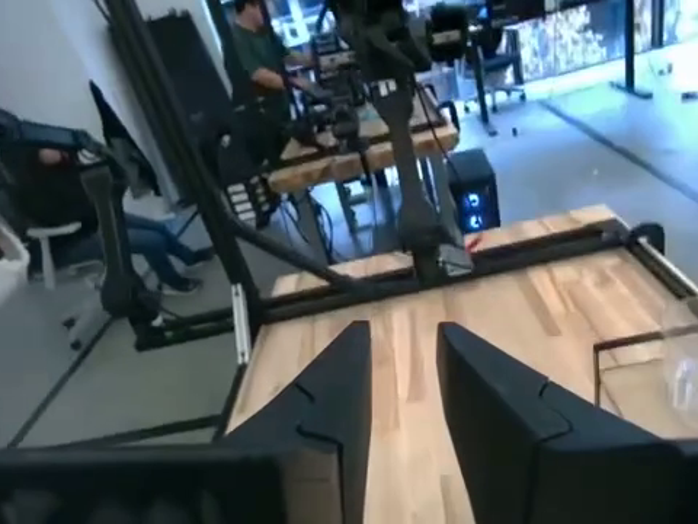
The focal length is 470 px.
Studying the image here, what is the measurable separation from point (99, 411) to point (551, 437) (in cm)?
265.6

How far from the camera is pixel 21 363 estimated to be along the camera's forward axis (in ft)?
9.74

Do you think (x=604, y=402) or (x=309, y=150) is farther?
(x=309, y=150)

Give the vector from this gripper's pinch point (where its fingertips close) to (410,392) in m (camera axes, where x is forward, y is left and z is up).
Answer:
(0.598, -0.077, -0.176)

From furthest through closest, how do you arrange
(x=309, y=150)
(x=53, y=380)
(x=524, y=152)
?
(x=524, y=152)
(x=53, y=380)
(x=309, y=150)

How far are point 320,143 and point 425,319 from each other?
143.0cm

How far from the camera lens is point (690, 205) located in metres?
2.49

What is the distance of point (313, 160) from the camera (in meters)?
1.97

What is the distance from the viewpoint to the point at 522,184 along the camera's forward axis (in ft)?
10.78

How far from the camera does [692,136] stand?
3204 millimetres

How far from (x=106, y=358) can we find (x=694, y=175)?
3.62m

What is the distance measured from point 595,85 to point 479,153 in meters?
2.99

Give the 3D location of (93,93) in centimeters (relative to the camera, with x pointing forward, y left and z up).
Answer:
(401.4, 212.2, 140.0)

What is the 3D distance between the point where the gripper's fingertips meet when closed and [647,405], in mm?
405

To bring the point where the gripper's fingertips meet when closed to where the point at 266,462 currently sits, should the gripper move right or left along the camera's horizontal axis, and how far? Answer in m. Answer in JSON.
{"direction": "left", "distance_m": 0.021}

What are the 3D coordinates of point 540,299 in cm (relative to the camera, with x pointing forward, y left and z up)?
(80.8, -33.2, -6.4)

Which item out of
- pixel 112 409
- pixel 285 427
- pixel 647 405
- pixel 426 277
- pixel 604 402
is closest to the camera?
pixel 285 427

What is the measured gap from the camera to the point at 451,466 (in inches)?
22.85

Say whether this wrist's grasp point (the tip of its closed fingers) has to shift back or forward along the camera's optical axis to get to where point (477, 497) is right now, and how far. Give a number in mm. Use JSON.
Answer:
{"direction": "back", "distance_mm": 27}

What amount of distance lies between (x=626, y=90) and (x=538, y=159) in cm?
172.7

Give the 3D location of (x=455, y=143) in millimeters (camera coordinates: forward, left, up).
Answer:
(1817, -414, 459)

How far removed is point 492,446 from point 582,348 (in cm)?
69.4

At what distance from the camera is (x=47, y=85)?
398.2cm

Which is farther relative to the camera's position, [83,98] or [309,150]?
[83,98]

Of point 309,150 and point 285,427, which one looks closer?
point 285,427

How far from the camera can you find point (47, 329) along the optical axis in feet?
10.77

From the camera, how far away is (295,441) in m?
0.06
